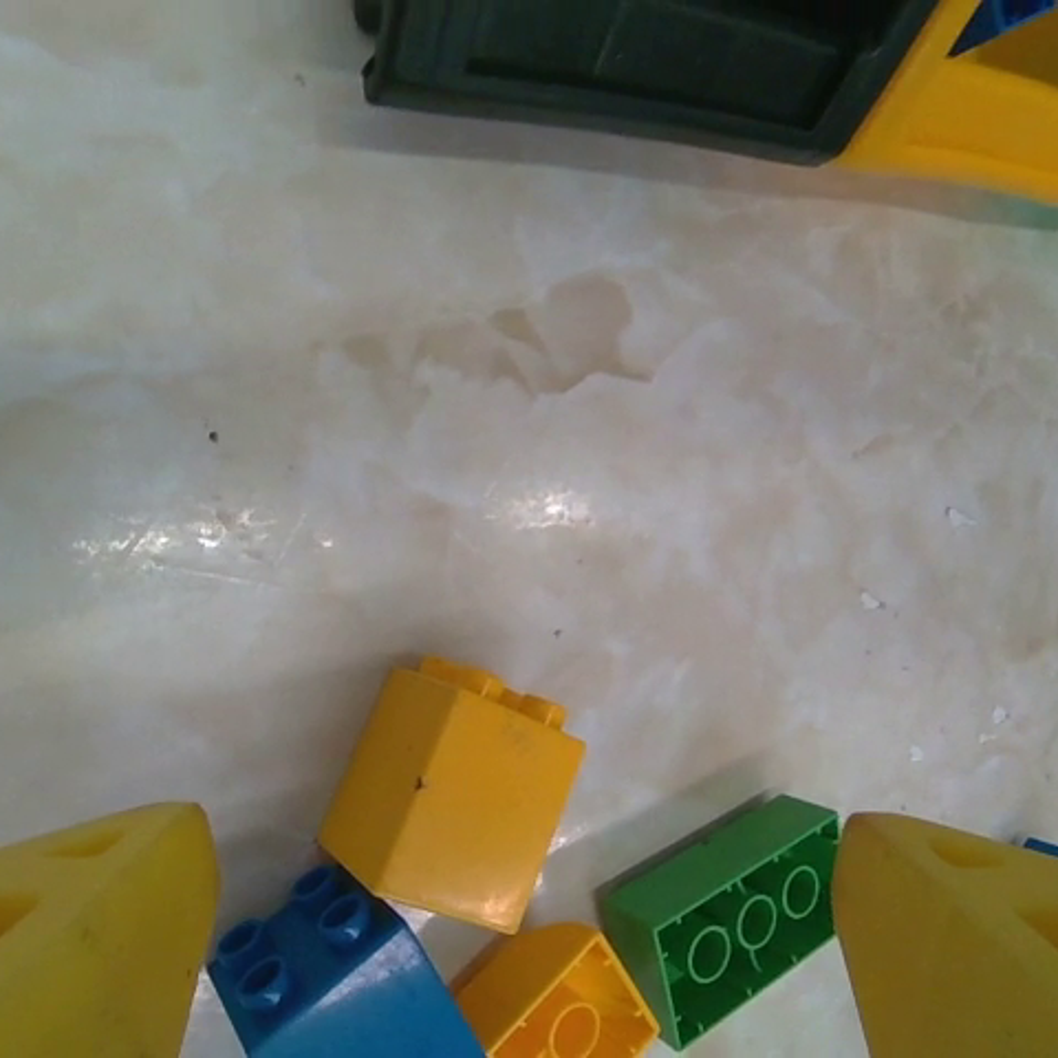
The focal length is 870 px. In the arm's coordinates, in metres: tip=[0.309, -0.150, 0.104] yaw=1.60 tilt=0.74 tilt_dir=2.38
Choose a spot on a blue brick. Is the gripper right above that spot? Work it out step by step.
Blue brick: pixel (327, 970)
Where the gripper would land: (272, 725)
Offset right in the image ≈ 0.002 m
Offset up in the image ≈ -0.038 m
Image right, in the arm's axes = (cos(yaw), sin(yaw)) = (cos(1.60), sin(1.60)) = (-0.029, 1.000)
Image up, in the arm's axes = (-sin(yaw), cos(yaw)) = (-1.000, -0.029)
Move = offset right * image right + offset up * image up = 0.002 * (-0.029, 1.000) + (-0.038) * (-1.000, -0.029) = (0.038, 0.003) m
Target = tip + move = (0.309, -0.150) + (0.038, 0.003) = (0.347, -0.147) m
Distance to move = sqrt(0.038^2 + 0.003^2) = 0.038 m
Lined up (within 0.02 m)? 0.038 >= 0.02, so no
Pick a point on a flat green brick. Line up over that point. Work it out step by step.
Flat green brick: pixel (730, 948)
Where the gripper would land: (272, 725)
Offset right in the image ≈ 0.107 m
Offset up in the image ≈ -0.061 m
Image right, in the arm's axes = (cos(yaw), sin(yaw)) = (cos(1.60), sin(1.60)) = (-0.029, 1.000)
Image up, in the arm's axes = (-sin(yaw), cos(yaw)) = (-1.000, -0.029)
Move = offset right * image right + offset up * image up = 0.107 * (-0.029, 1.000) + (-0.061) * (-1.000, -0.029) = (0.058, 0.109) m
Target = tip + move = (0.309, -0.150) + (0.058, 0.109) = (0.367, -0.041) m
Distance to move = sqrt(0.058^2 + 0.109^2) = 0.123 m
Lined up before the move (within 0.02 m)? 0.123 >= 0.02, so no
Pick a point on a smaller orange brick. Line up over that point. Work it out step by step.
Smaller orange brick: pixel (558, 999)
Where the gripper would land: (272, 725)
Offset right in the image ≈ 0.056 m
Offset up in the image ≈ -0.060 m
Image right, in the arm's axes = (cos(yaw), sin(yaw)) = (cos(1.60), sin(1.60)) = (-0.029, 1.000)
Image up, in the arm's axes = (-sin(yaw), cos(yaw)) = (-1.000, -0.029)
Move = offset right * image right + offset up * image up = 0.056 * (-0.029, 1.000) + (-0.060) * (-1.000, -0.029) = (0.058, 0.058) m
Target = tip + move = (0.309, -0.150) + (0.058, 0.058) = (0.367, -0.092) m
Distance to move = sqrt(0.058^2 + 0.058^2) = 0.082 m
Lined up before the move (within 0.02 m)? 0.082 >= 0.02, so no
